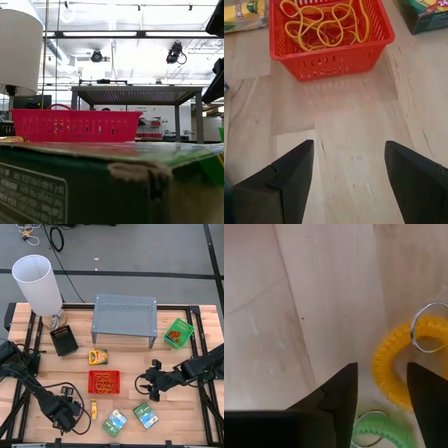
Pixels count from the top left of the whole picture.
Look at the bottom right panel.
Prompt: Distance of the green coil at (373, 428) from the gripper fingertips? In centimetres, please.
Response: Roughly 3.2 centimetres

